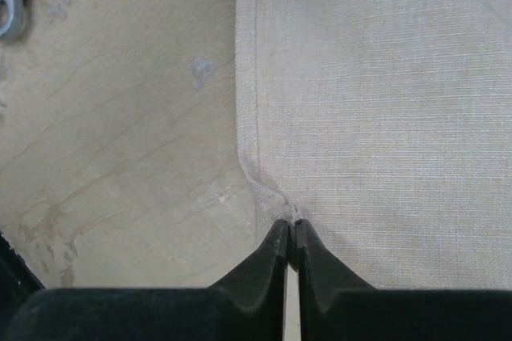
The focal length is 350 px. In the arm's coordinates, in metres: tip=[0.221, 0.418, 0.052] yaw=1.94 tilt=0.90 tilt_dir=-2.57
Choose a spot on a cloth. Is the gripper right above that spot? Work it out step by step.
Cloth: at (435, 103)
Going straight down, the gripper lands at: (309, 218)
Error right in the picture ≈ 0.061 m
Error up in the picture ≈ 0.056 m
Picture right, in the arm's axes = (cos(yaw), sin(yaw)) = (cos(1.94), sin(1.94)) = (-0.361, 0.933)
Picture up, in the arm's axes = (-sin(yaw), cos(yaw)) = (-0.933, -0.361)
Move = error right × picture right + error up × picture up = 0.061 × (-0.361, 0.933) + 0.056 × (-0.933, -0.361) = (-0.074, 0.037) m
Goal = tip + move = (0.221, 0.418) + (-0.074, 0.037) = (0.147, 0.455) m
Length of the move = √((-0.074)² + 0.037²) = 0.083 m
Lined up (within 0.02 m)? 0.083 ≥ 0.02, so no
